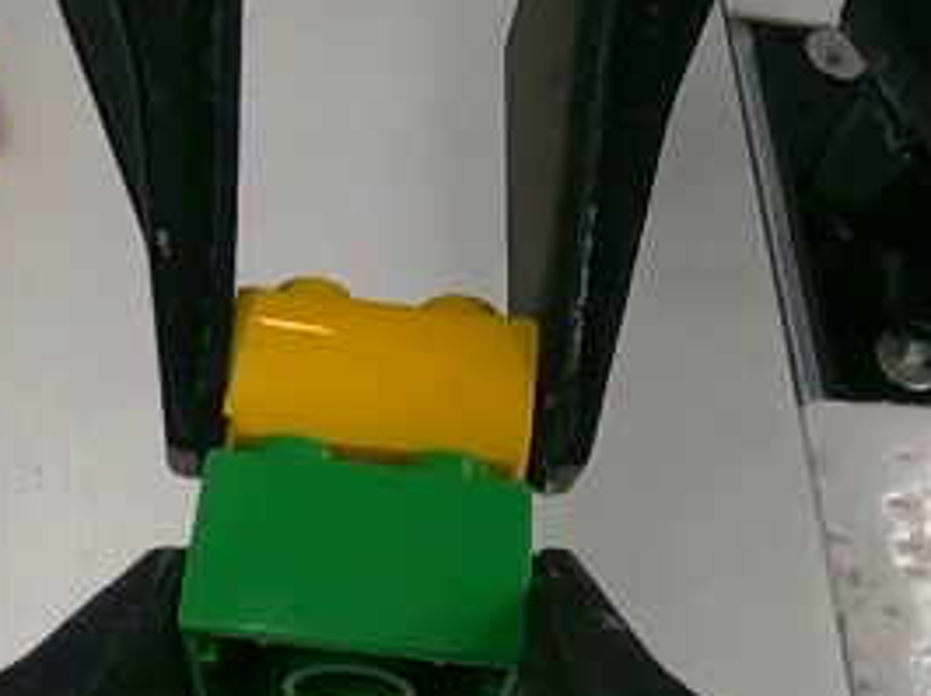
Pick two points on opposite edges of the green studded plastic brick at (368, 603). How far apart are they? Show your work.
Real size ≈ 3.2 cm
Edge pixels: (182, 586), (523, 618)
Size in pixels = √((523 − 182)² + (618 − 586)²) = 342 px
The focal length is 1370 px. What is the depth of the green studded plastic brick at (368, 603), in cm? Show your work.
Depth = focal length × real size / size in pixels = 1370 × 3.2 / 342 = 12.8 cm
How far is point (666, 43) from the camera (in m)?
0.127
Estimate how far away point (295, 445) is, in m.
0.134
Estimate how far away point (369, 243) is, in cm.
53.7
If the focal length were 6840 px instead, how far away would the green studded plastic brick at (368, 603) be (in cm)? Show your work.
Depth = focal length × real size / size in pixels = 6840 × 3.2 / 342 = 64.0 cm
